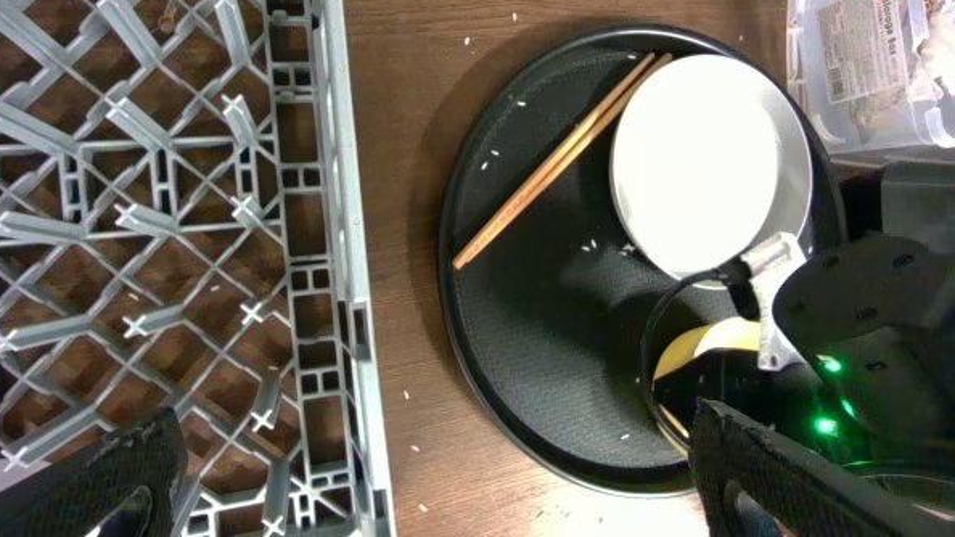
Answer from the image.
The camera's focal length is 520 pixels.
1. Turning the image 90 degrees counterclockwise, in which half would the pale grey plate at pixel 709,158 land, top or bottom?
top
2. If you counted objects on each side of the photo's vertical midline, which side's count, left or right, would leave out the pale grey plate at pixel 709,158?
left
